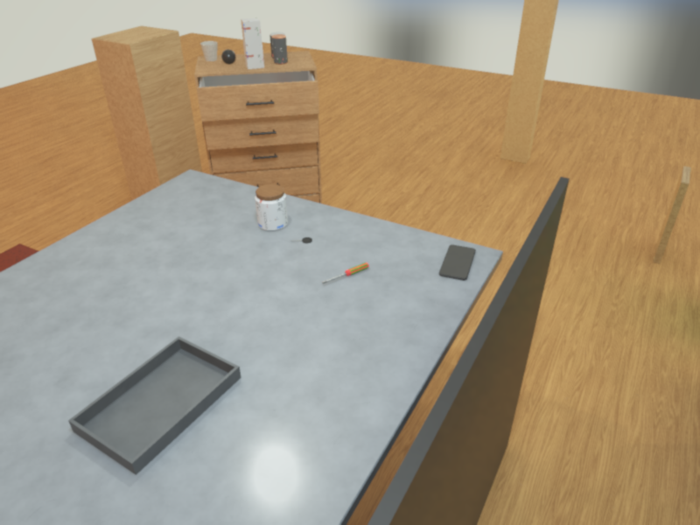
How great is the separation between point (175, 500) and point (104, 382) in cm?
31.7

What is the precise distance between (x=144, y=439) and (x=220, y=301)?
15.31 inches

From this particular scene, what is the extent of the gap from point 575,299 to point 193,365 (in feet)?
6.026

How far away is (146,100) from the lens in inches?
104.40

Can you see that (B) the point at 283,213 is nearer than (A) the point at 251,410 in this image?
No

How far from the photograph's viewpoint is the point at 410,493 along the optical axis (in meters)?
0.651

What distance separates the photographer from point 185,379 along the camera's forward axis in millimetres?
1075

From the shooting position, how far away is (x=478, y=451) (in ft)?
3.699

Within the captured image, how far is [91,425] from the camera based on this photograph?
985mm

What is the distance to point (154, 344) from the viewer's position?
1162 millimetres

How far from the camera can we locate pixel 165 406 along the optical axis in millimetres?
1020

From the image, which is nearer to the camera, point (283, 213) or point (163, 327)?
point (163, 327)

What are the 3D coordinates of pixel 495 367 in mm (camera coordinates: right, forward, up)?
(264, 1018, -189)

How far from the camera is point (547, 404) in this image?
6.369 ft

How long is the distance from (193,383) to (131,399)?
0.368 feet

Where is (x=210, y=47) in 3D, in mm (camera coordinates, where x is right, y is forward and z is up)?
(-654, 2635, 1006)

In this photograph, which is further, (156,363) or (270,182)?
(270,182)
